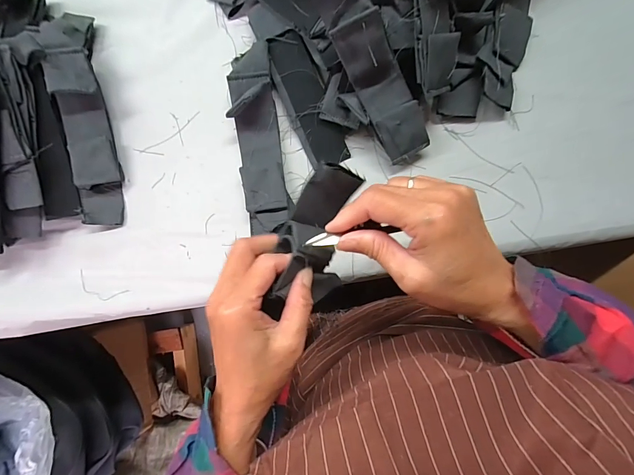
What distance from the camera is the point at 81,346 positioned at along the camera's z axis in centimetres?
75.6

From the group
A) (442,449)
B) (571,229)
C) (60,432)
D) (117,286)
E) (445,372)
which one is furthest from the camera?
(60,432)

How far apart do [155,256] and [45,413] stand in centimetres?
49.6

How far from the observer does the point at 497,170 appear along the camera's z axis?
1.224ft

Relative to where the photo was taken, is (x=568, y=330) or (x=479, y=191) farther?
(x=479, y=191)

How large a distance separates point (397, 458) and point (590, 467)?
0.084 meters

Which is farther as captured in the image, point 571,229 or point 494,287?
point 571,229

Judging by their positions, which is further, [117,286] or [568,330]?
[117,286]

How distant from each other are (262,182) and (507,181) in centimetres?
26.7

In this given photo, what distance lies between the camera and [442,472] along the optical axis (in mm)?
173

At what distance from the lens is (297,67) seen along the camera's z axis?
37.9 centimetres

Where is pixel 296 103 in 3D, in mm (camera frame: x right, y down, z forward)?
(-23, -150, 383)

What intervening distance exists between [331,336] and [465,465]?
22.9cm

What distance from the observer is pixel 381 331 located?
354mm

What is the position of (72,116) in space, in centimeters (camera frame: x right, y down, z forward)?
(-28.2, -14.0, 39.4)

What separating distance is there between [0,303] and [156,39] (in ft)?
1.225

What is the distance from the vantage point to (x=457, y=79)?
0.366 metres

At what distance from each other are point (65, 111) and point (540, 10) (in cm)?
54.0

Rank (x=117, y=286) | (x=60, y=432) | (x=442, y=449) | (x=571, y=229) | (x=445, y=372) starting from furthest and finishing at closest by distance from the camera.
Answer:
1. (x=60, y=432)
2. (x=117, y=286)
3. (x=571, y=229)
4. (x=445, y=372)
5. (x=442, y=449)

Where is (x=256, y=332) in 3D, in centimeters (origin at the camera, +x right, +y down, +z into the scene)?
(-4.0, 6.3, 22.6)

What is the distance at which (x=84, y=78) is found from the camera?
38.1 cm

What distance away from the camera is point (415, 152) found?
14.31 inches

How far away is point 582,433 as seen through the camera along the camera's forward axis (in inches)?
6.44
